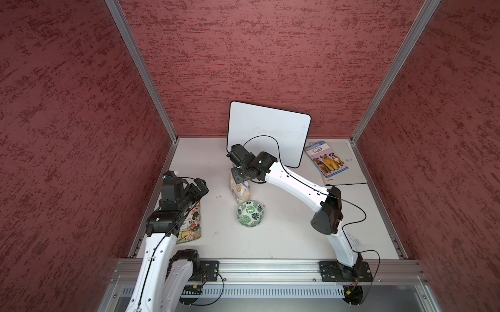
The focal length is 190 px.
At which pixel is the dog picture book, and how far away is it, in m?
(330, 164), 1.076 m
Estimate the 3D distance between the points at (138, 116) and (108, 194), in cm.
38.3
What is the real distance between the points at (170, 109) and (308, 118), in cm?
78.3
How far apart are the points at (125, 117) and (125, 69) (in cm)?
20.6
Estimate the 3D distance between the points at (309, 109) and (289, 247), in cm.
74.8
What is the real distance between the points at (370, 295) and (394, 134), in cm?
70.7
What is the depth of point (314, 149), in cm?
113.9
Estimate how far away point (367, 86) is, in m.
0.998
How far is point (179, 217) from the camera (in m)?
0.519
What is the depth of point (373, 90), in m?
1.009
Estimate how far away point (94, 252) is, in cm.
65.5
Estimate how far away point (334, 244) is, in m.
0.605
